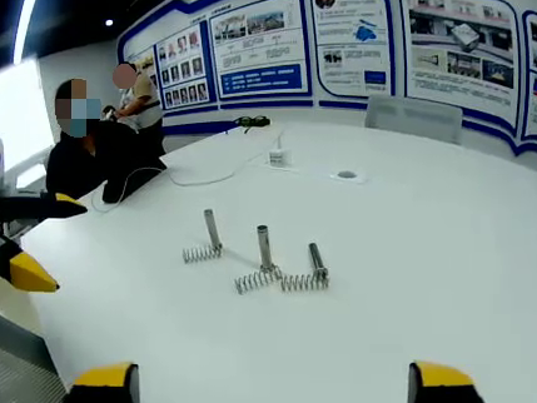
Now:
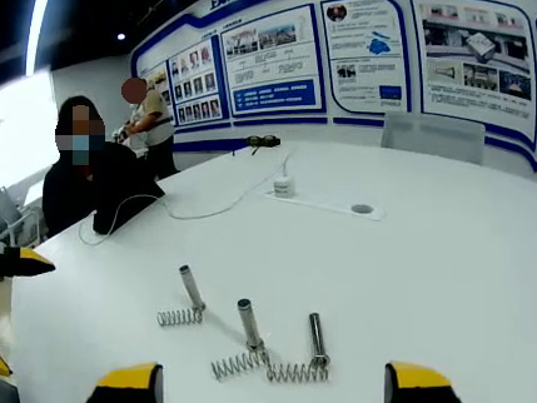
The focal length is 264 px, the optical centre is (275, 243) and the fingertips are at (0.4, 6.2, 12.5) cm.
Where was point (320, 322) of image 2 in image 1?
[318, 250]
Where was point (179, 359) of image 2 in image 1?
[204, 285]
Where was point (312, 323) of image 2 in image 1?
[311, 250]
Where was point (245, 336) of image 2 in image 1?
[260, 260]
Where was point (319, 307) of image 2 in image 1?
[316, 238]
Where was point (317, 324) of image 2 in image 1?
[315, 251]
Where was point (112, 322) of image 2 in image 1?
[137, 265]
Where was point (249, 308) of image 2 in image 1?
[266, 232]
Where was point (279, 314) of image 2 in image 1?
[285, 247]
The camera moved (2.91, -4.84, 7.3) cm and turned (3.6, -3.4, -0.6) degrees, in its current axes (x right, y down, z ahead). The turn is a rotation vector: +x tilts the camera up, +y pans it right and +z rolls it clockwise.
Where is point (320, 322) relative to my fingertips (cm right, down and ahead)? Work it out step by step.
In image 1: (318, 250)
Lens distortion: small
Corrected for the turn = (318, 250) rotated by (-3.6, 3.4, 0.6) degrees = (334, 267)
Parallax in y = 267 − 322 = -55 px
Pixels from centre = 267 − 243 = 24 px
Depth = (focal length × move down − pixels from centre × move ahead) ÷ parallax = (264 × (-4.84) − 24 × 7.3) ÷ (-55) = (-1277.76 − 175.2) ÷ (-55) = -1452.96 ÷ (-55) = 26.4 cm
Right of the camera ≈ 4.7 cm
Down from the camera ≈ 8.4 cm
Offset = (right, down, depth) − fingertips = (4.7, 8.4, 26.4) − (0.4, 6.2, 12.5) = (4.3, 2.2, 13.9) cm
Between the fingers? no
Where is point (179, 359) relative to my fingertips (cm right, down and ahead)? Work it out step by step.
In image 1: (204, 285)
Lens distortion: too large to triangulate
Depth ≈ 23.0 cm
Right of the camera ≈ -9.4 cm
Down from the camera ≈ 11.5 cm
Offset = (right, down, depth) − fingertips = (-9.4, 11.5, 23.0) − (0.4, 6.2, 12.5) = (-9.8, 5.3, 10.5) cm
Between the fingers? no
